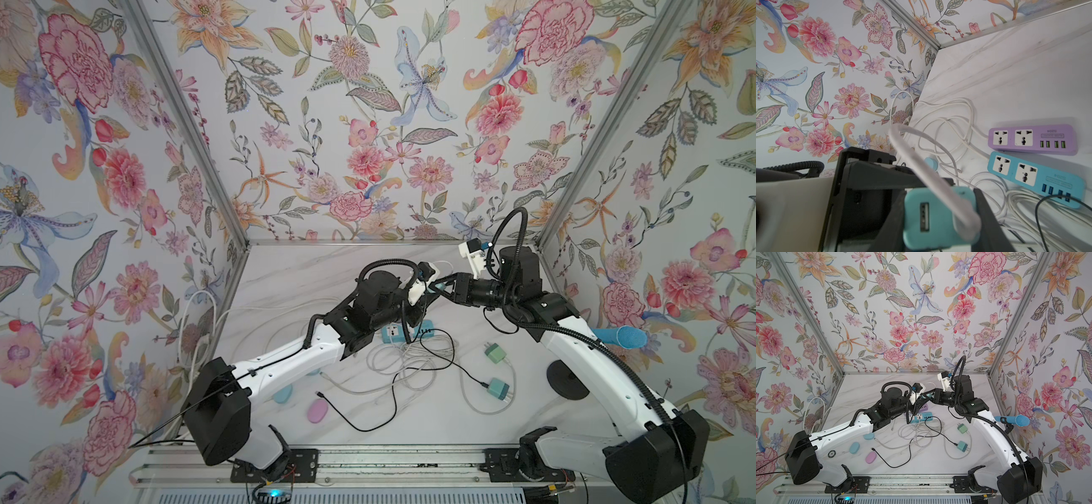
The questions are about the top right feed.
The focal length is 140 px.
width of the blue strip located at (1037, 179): 4.8 centimetres
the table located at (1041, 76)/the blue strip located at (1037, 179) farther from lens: The table
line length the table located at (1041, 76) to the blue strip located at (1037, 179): 22.9 centimetres
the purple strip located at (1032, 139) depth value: 29.0 centimetres
